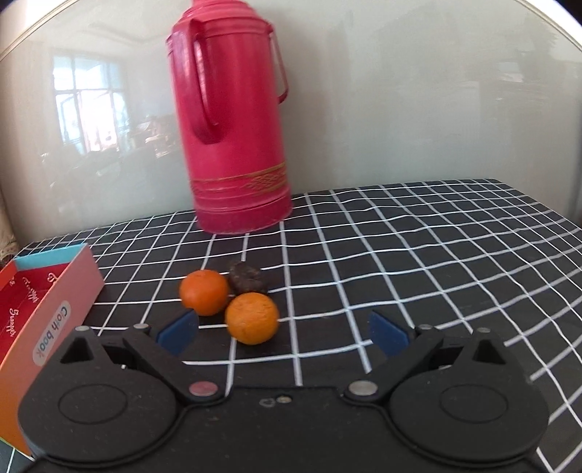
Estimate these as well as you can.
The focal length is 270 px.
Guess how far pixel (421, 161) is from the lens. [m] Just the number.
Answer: 0.479
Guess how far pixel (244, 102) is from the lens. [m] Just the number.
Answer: 0.291
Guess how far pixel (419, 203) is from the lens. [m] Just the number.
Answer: 0.392
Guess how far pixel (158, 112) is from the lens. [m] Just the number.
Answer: 0.409
